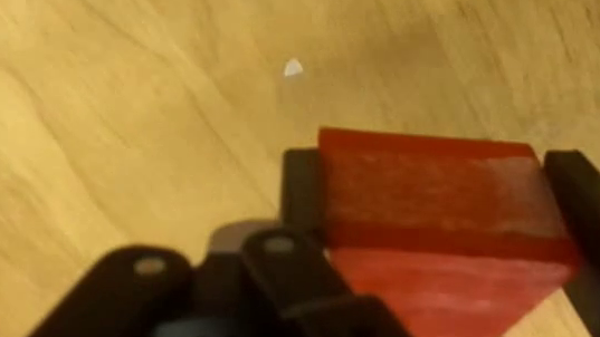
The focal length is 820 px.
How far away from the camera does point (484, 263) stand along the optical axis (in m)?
0.146

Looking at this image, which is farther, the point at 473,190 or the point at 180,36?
the point at 180,36

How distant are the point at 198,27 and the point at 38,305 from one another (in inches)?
5.16

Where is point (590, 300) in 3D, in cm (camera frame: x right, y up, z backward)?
(5.1, -2.3, -14.5)

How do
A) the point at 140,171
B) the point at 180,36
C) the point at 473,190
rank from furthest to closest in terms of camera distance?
the point at 140,171
the point at 180,36
the point at 473,190

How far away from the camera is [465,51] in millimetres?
253

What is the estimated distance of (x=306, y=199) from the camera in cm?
14.2

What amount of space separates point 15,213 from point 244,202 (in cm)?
8.3

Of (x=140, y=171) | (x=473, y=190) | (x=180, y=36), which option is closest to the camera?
(x=473, y=190)

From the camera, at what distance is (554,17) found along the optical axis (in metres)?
0.245

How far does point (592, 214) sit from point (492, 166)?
0.024m

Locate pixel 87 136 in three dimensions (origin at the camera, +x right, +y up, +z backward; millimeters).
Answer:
(-72, 11, -276)

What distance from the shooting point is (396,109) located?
0.264m

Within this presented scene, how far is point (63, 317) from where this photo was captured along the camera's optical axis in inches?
4.14

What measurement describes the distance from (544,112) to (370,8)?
0.066 meters

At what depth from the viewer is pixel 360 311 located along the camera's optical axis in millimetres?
101

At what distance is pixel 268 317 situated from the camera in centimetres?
11.2

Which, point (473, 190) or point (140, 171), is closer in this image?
point (473, 190)

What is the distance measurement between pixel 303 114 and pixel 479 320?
0.124 m

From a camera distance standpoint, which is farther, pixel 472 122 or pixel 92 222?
pixel 92 222

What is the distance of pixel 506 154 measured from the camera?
0.544 ft

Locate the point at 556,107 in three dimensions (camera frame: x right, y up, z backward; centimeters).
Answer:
(8.2, 1.9, -26.0)

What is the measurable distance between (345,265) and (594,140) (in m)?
0.150
